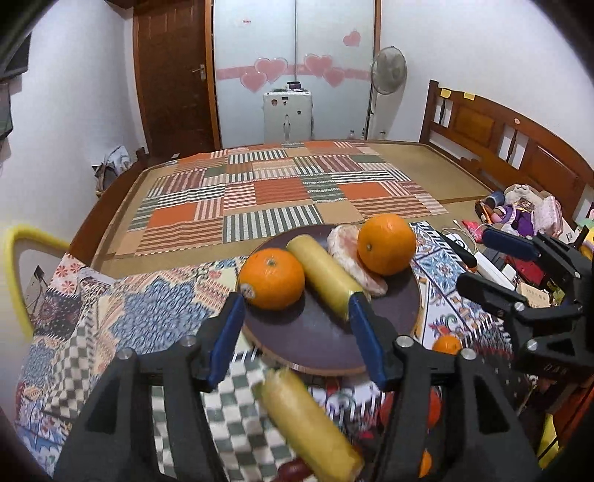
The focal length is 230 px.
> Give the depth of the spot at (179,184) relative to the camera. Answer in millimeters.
861 millimeters
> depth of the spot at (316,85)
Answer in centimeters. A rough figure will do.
171 centimeters
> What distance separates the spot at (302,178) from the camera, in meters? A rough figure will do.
0.87 meters
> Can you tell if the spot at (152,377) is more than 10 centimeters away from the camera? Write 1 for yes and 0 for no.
0
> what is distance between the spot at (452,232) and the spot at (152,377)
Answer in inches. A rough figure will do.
32 inches
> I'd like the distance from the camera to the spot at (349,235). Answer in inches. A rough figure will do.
11 inches
